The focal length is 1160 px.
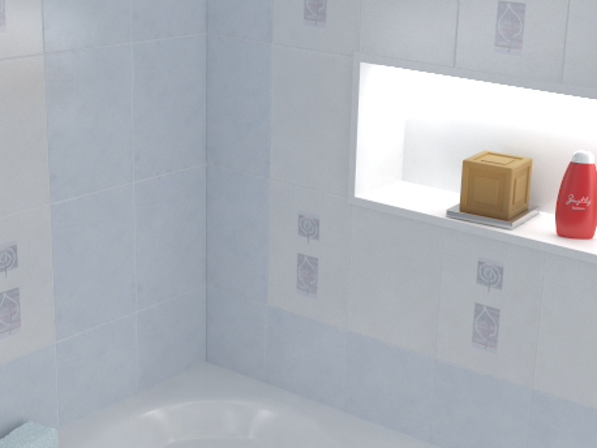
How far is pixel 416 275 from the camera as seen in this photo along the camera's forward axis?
264 cm

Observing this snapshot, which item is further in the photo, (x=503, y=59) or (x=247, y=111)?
(x=247, y=111)

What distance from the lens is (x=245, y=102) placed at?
2854mm

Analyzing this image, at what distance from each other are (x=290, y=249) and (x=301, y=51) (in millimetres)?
494

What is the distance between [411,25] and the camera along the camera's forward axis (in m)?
2.50

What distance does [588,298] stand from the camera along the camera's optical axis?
2.37m

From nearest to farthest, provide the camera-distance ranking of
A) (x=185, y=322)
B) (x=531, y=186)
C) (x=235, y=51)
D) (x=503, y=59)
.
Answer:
(x=503, y=59) → (x=531, y=186) → (x=235, y=51) → (x=185, y=322)

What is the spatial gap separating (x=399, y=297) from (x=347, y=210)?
240 millimetres

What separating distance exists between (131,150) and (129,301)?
0.38 meters

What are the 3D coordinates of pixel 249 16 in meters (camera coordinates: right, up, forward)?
(-0.12, 0.50, 2.79)

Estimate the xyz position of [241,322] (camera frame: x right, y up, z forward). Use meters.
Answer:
(-0.15, -0.26, 3.03)

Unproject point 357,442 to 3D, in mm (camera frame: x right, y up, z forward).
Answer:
(141, -516, 2725)

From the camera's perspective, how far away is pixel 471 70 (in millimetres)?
2428

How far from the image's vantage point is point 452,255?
2566 mm

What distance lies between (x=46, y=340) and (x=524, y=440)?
1108mm

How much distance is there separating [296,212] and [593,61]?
87 centimetres

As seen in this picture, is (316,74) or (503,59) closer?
(503,59)

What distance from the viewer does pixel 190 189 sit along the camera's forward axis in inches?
116

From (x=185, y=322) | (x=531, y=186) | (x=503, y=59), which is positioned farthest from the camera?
(x=185, y=322)

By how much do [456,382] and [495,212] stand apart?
16.2 inches

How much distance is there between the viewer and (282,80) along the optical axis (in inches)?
109

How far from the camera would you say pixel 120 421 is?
2.82 m

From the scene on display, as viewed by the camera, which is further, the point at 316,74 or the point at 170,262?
the point at 170,262
